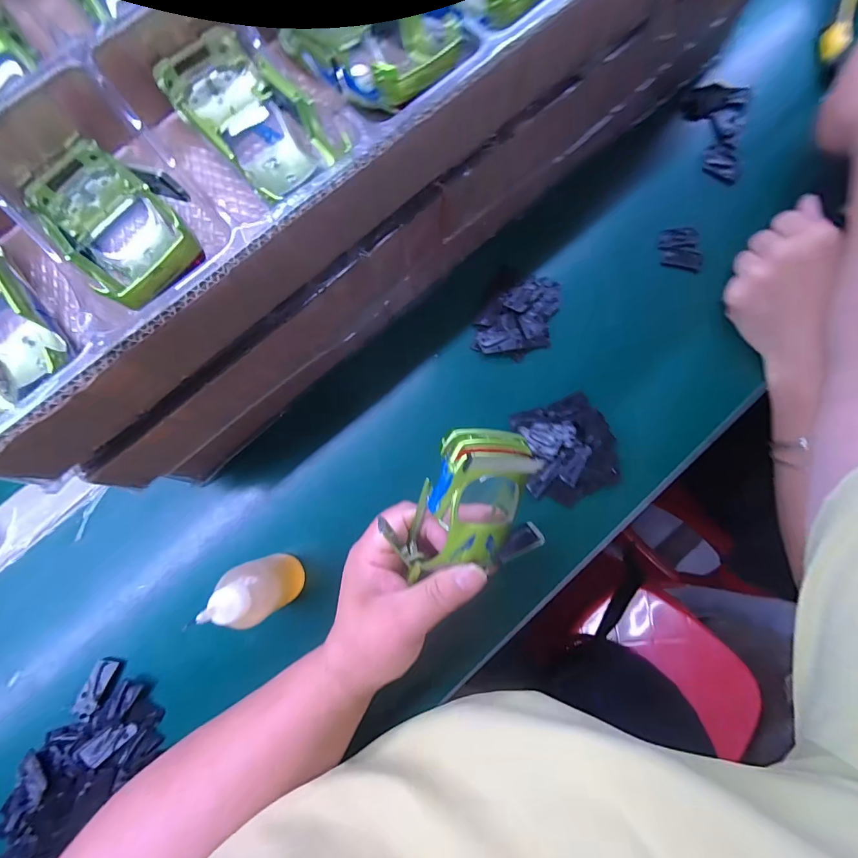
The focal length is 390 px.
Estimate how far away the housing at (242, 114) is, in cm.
23.1
